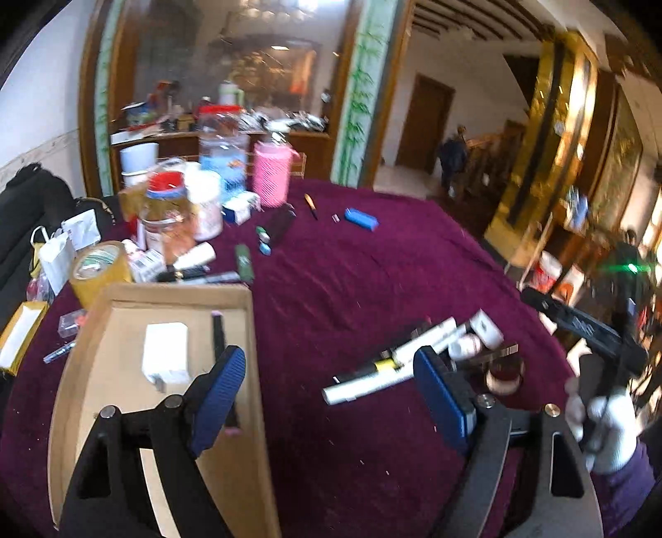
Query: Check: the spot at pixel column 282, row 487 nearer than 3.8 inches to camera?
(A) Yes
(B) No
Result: B
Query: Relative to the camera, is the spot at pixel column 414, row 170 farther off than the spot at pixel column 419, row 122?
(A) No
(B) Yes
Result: B
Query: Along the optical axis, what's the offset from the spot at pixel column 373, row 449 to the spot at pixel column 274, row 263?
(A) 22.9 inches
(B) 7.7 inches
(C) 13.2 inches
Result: B
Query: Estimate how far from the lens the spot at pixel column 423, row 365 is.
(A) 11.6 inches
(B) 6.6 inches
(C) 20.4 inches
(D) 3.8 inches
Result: D
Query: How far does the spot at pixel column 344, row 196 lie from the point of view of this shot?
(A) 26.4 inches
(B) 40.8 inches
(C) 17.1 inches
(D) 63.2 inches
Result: A
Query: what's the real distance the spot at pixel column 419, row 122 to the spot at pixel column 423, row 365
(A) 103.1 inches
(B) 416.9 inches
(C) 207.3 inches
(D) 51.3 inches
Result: C
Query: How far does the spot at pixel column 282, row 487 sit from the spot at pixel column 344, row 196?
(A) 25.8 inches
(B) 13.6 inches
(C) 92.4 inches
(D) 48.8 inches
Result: A
